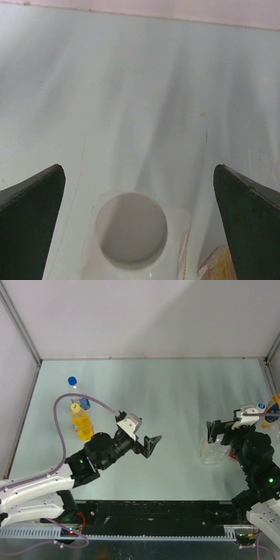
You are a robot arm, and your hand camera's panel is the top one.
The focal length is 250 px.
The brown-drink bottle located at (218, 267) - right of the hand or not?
Yes.
